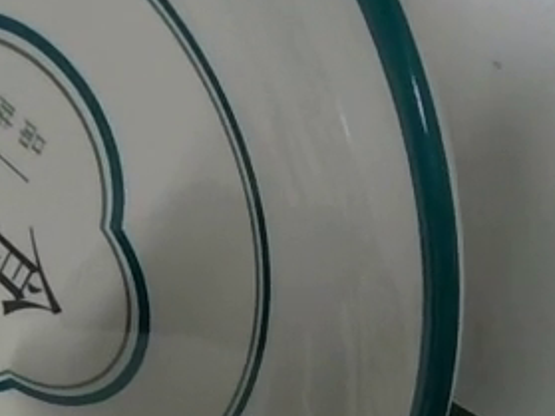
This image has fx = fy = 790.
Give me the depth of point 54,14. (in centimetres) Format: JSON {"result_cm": 14.5}
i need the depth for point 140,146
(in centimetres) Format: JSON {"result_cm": 14.7}
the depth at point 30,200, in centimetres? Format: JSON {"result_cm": 16.0}
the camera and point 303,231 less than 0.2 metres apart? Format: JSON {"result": true}
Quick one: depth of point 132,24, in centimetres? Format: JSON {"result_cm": 14.0}
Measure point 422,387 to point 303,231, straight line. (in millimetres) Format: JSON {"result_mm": 33}
